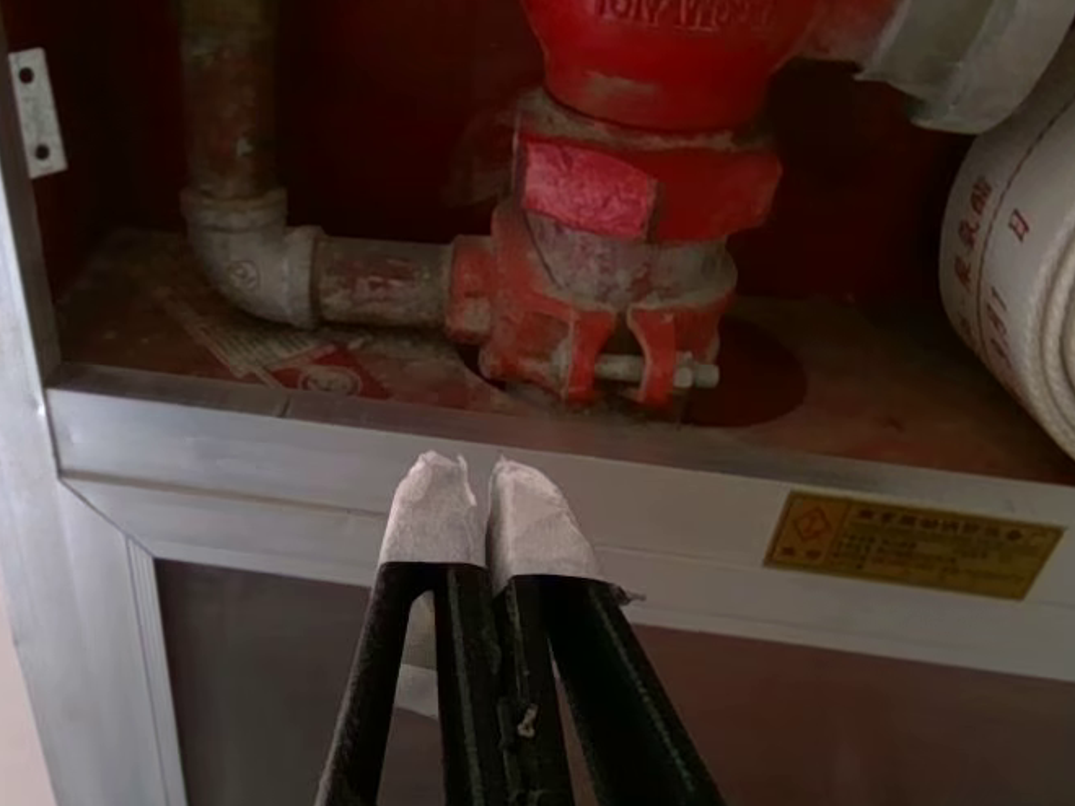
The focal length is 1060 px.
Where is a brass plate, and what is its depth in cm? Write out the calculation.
Position in the image: (914, 544)
Edge pixels: (775, 527), (1044, 564)
Size in the image = sqrt((1044 - 775)**2 + (564 - 527)**2) = 272 px
Real size ~ 9.4 cm
Depth = focal length * real size / size in the image = 1060 * 9.4 / 272 = 36.6 cm
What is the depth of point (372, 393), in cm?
42.1
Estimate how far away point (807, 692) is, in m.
0.427
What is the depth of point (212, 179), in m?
0.406
